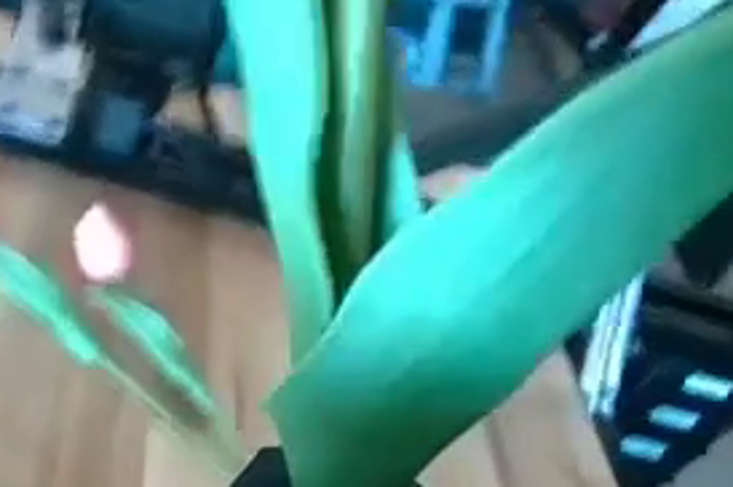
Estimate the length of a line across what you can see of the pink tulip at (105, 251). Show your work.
Real size ≈ 4.4 cm
Edges: (78, 224), (127, 273)
Size in pixels = √((127 - 78)² + (273 - 224)²) = 69 px
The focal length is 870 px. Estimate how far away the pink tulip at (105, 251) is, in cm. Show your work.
Depth = focal length · real size / size in pixels = 870 · 4.4 / 69 = 55.5 cm
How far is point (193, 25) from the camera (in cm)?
52.2
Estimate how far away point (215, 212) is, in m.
0.62
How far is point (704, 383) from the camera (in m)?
0.74
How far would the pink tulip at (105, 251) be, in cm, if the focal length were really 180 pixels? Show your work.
Depth = focal length · real size / size in pixels = 180 · 4.4 / 69 = 11.5 cm
